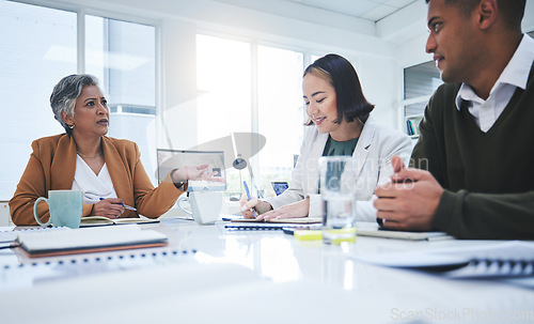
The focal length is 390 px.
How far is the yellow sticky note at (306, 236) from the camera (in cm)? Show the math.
Edge pixels: (293, 235), (322, 235)
True size: about 5.8 cm
Apparent size = 322 - 293 = 29 px
Distance from the camera = focal length * true size / apparent size = 390 * 5.8 / 29 = 78.0 cm
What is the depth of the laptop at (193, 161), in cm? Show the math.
Edge pixels: (157, 169), (225, 172)
True size: about 38.2 cm
Apparent size = sqrt((225 - 157)^2 + (172 - 169)^2) = 68 px
Distance from the camera = focal length * true size / apparent size = 390 * 38.2 / 68 = 219.1 cm
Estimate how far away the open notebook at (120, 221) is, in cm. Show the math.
Edge pixels: (80, 222), (159, 219)
True size: about 26.2 cm
Apparent size = sqrt((159 - 80)^2 + (222 - 219)^2) = 79 px
Distance from the camera = focal length * true size / apparent size = 390 * 26.2 / 79 = 129.3 cm
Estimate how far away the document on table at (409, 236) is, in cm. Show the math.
Edge pixels: (355, 228), (451, 237)
True size: about 18.5 cm
Apparent size = sqrt((451 - 355)^2 + (237 - 228)^2) = 96 px
Distance from the camera = focal length * true size / apparent size = 390 * 18.5 / 96 = 75.2 cm
